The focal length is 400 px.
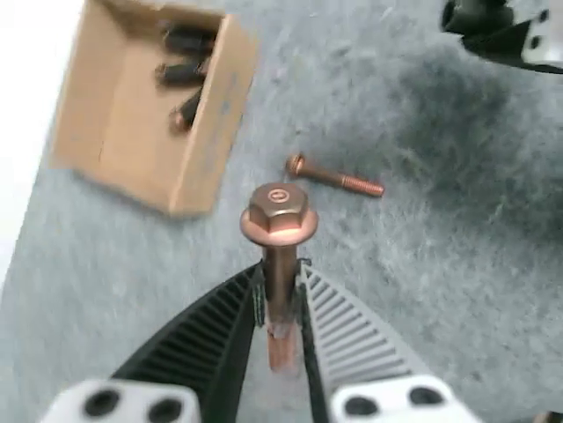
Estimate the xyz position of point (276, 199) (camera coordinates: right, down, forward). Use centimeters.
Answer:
(-0.1, -0.3, 10.8)

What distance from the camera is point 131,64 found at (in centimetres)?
38.2

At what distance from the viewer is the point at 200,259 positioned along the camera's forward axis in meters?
0.348

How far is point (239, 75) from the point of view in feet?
1.020

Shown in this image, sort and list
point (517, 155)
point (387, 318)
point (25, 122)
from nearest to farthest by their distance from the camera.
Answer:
point (517, 155) → point (387, 318) → point (25, 122)

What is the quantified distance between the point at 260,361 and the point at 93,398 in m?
0.264

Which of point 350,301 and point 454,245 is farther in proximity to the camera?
point 454,245

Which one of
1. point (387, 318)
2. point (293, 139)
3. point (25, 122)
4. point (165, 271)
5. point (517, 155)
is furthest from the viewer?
point (25, 122)

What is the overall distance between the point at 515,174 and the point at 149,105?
12.06 inches

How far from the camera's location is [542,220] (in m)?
0.240

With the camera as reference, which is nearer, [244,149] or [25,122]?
[244,149]

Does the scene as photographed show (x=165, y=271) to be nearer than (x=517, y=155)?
No

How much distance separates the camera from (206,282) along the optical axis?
345 millimetres

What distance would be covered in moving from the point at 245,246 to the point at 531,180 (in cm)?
20.7

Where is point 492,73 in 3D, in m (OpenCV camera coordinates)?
(0.133, -0.086, 0.252)

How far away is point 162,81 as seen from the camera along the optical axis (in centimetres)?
34.9

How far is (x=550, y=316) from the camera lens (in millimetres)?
238

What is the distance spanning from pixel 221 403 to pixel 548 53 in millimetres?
175

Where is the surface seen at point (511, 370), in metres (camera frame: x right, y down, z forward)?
(0.142, 0.099, 0.247)

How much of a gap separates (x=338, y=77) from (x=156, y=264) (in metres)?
0.230

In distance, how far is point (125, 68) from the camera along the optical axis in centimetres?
38.5

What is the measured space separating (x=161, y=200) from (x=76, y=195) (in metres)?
0.161

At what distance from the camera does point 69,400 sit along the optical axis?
0.071 metres
